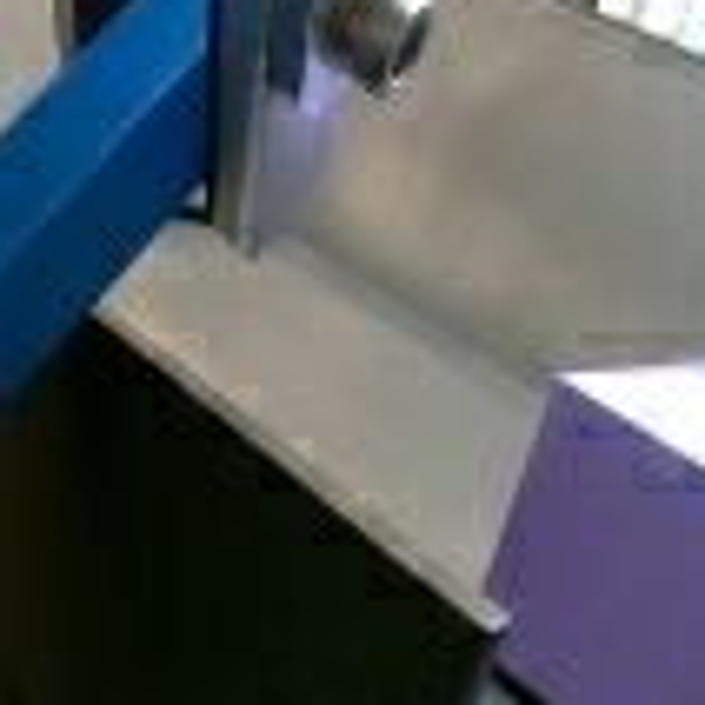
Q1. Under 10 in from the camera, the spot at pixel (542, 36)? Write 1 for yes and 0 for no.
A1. 0

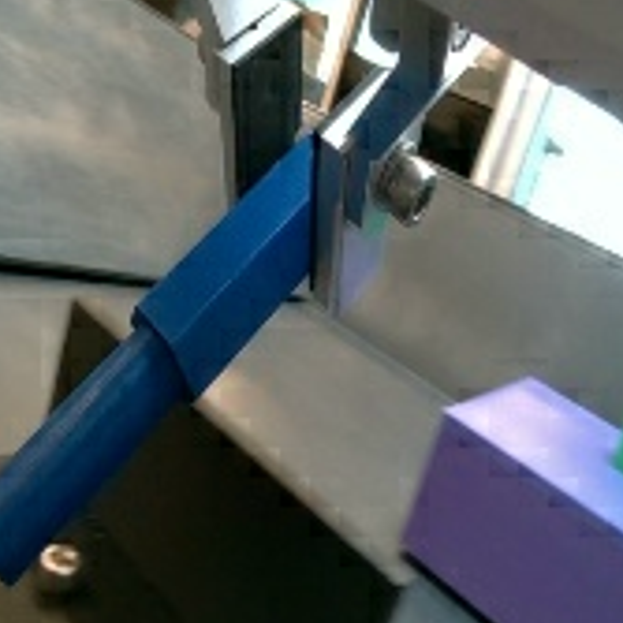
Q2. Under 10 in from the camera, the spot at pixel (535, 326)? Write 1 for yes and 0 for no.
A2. 0

